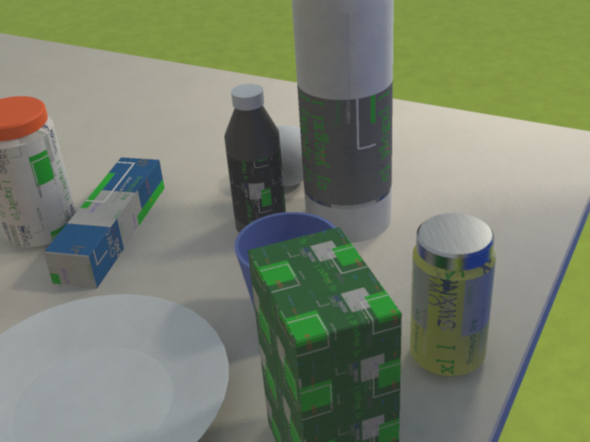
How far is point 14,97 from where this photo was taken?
0.769 metres

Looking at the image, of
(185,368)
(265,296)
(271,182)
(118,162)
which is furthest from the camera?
(118,162)

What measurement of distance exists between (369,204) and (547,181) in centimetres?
22.2

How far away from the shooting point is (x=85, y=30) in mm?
3839

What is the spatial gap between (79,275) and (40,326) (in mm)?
76

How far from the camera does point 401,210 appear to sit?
2.663ft

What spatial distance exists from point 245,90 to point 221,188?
0.567 ft

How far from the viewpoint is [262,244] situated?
670 mm

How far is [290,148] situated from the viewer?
821 mm

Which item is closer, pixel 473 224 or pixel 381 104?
pixel 473 224

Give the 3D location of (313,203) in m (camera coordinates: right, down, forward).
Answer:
(0.018, -0.017, 0.764)

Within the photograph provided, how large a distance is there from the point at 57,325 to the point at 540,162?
0.543 metres

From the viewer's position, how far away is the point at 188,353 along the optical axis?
0.636m

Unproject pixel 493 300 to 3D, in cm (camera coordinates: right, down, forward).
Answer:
(17.5, 7.0, 68.5)

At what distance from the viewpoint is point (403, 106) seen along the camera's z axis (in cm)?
101.0

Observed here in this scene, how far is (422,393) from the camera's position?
23.67 inches

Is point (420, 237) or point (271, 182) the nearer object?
point (420, 237)
